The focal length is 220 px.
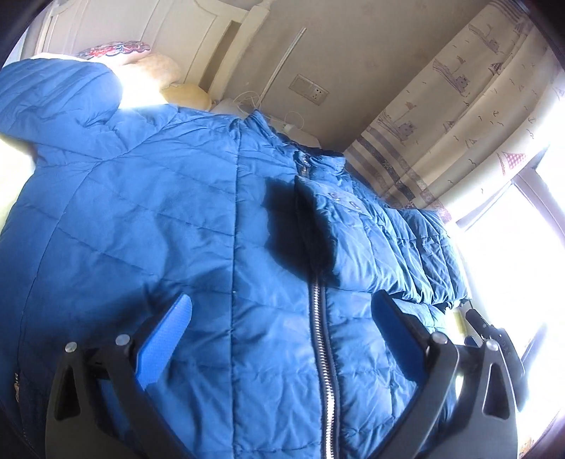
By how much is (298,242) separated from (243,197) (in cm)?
6.7

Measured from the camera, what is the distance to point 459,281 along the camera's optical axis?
243 mm

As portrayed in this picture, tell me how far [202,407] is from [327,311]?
0.12 metres

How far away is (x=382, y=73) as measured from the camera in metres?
0.75

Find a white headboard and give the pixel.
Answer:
[169, 31]

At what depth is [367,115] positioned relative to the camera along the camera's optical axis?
92.6 cm

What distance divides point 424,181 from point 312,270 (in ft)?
1.89

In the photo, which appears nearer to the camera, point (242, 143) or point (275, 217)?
point (275, 217)

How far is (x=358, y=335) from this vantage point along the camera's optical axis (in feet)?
0.51

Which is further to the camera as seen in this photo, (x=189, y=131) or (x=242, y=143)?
(x=242, y=143)

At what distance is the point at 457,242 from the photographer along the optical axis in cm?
46.4

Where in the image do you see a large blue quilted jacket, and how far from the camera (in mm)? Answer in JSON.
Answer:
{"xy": [198, 219], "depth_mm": 161}

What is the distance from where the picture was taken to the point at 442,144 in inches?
20.35

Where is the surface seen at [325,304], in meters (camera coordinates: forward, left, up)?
(0.166, -0.035, -0.057)

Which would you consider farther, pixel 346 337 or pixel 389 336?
pixel 346 337

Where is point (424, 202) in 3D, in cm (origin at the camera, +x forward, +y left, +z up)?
(50.0, -38.8, 8.3)

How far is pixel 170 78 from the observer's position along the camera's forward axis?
0.62 meters

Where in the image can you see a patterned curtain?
[459, 117]

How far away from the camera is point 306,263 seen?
188mm

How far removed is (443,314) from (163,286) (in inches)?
14.21
